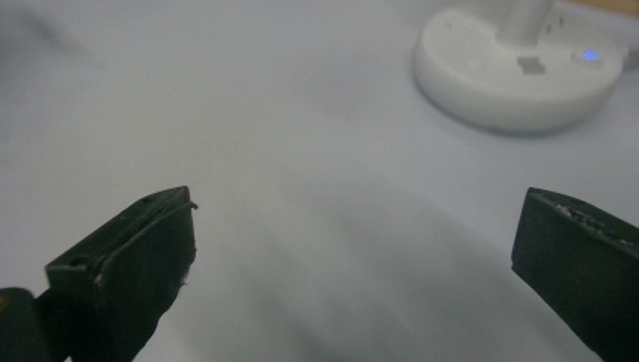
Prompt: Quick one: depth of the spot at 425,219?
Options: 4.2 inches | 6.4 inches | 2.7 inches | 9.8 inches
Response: 6.4 inches

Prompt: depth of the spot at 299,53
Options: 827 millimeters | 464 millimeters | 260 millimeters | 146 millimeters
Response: 260 millimeters

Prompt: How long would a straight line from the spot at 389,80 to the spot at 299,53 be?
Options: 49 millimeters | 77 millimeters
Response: 77 millimeters

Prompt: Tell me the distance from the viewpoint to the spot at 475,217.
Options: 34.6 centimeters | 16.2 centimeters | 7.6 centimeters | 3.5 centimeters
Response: 16.2 centimeters

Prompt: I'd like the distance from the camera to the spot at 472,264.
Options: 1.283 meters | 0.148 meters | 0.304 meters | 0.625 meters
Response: 0.148 meters

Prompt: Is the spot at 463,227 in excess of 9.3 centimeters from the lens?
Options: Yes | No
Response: Yes

